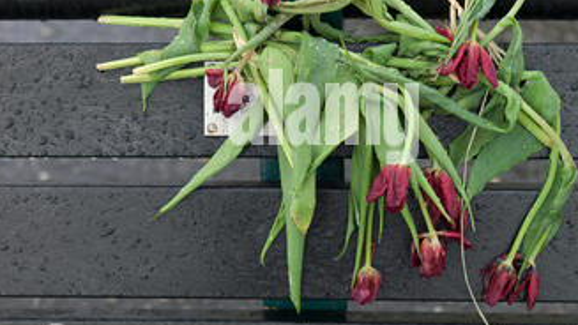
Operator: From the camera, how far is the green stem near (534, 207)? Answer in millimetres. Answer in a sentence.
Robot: Looking through the camera, the green stem near (534, 207) is about 1096 millimetres away.
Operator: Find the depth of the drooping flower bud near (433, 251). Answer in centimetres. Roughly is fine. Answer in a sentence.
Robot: From the lens, the drooping flower bud near (433, 251) is about 105 centimetres away.
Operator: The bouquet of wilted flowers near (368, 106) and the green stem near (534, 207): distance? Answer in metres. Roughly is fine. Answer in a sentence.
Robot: The distance separating the bouquet of wilted flowers near (368, 106) and the green stem near (534, 207) is roughly 0.19 metres.
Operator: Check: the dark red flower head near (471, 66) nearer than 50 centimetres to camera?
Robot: No
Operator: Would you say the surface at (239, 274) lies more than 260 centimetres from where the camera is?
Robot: No
